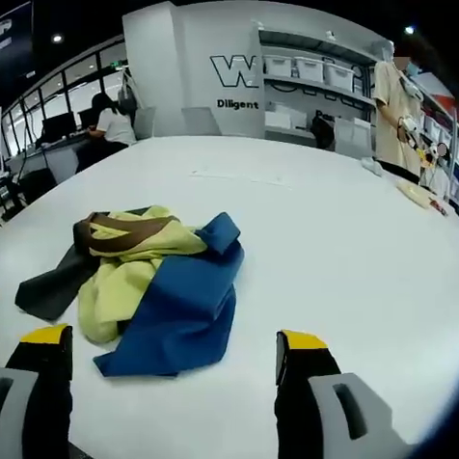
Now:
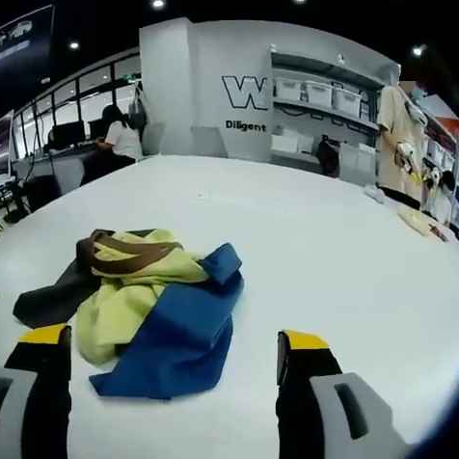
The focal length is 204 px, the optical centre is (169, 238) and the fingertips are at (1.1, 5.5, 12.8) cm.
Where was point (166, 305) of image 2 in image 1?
[165, 277]
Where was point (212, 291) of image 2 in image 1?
[211, 260]
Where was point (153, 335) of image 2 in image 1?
[155, 309]
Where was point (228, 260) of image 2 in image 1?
[226, 229]
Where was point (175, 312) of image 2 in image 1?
[175, 285]
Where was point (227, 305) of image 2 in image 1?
[227, 274]
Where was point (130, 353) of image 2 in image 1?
[132, 330]
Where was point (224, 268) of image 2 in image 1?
[222, 237]
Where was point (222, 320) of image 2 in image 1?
[224, 290]
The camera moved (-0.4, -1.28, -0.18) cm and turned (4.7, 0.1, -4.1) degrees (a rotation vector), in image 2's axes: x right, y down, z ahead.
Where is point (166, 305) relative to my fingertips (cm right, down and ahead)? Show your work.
In image 1: (165, 277)
Lens distortion: too large to triangulate
Depth by eye ≈ 18.8 cm
Right of the camera = (x − centre x) × depth / focal length = (166 − 169) × 18.8 / 204 = -0.3 cm
Down from the camera = (y − centre y) × depth / focal length = (305 − 238) × 18.8 / 204 = 6.2 cm
From the fingertips = (right, down, depth) − fingertips = (-0.3, 6.2, 18.8) − (1.1, 5.5, 12.8) = (-1.4, 0.7, 6.0) cm
Between the fingers? no
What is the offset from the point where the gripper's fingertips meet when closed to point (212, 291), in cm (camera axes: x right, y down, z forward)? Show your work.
In image 1: (211, 260)
Lens distortion: too large to triangulate
Depth by eye ≈ 21.4 cm
Right of the camera ≈ 4.7 cm
Down from the camera ≈ 5.8 cm
From the fingertips = (right, down, depth) − fingertips = (4.7, 5.8, 21.4) − (1.1, 5.5, 12.8) = (3.6, 0.3, 8.6) cm
Between the fingers? no
